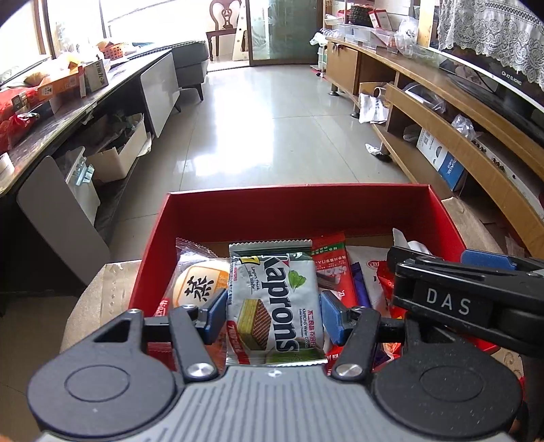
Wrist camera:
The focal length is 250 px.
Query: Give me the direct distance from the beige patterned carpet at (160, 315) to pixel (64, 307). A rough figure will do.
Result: I can't see the beige patterned carpet here.
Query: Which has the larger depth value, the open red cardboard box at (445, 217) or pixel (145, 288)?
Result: The open red cardboard box at (445, 217).
